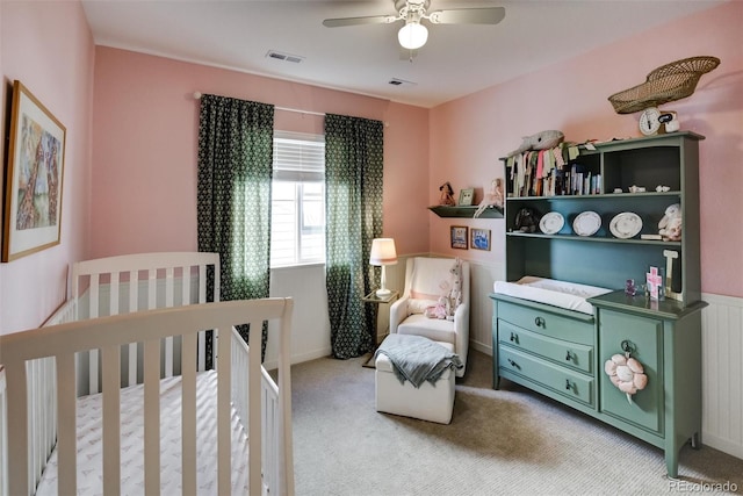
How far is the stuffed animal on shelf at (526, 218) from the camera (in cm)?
304.9
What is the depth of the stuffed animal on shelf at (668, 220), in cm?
217.0
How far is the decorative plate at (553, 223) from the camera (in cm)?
287.3
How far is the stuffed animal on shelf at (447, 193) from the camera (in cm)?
396.5
